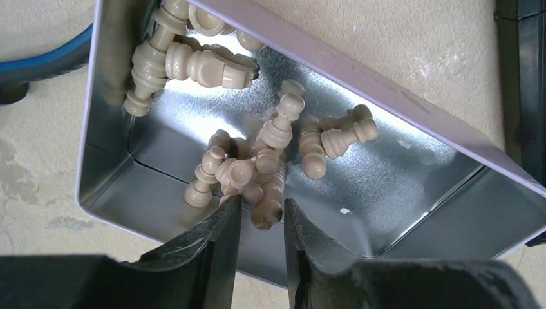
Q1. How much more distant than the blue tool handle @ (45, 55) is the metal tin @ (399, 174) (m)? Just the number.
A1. 0.040

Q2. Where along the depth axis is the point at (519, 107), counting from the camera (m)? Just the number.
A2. 0.127

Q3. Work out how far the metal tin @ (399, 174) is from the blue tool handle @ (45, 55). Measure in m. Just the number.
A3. 0.192

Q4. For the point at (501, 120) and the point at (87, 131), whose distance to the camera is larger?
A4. point at (501, 120)

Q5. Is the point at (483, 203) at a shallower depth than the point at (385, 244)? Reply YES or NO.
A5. YES

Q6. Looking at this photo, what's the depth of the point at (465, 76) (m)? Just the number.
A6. 0.134

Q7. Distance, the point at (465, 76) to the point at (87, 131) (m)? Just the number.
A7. 0.171

